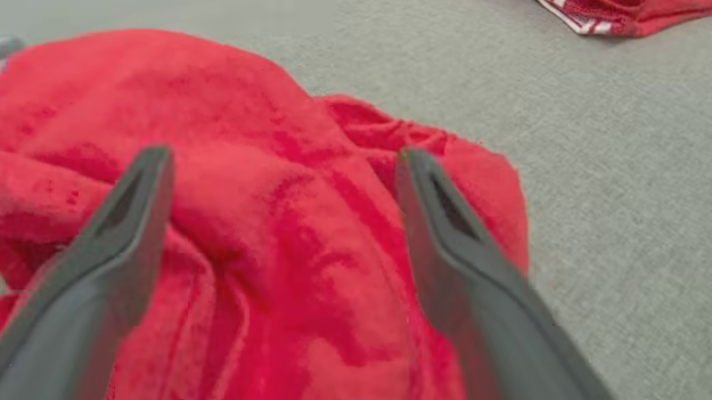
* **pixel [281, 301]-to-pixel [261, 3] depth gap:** 25.2 cm.
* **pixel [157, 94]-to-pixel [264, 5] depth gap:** 23.4 cm.
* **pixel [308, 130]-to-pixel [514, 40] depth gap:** 21.2 cm.
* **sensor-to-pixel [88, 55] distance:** 15.9 cm.
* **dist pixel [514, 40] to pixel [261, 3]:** 17.5 cm.
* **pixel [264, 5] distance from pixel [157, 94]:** 25.9 cm.
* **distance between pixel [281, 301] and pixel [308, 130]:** 5.4 cm.
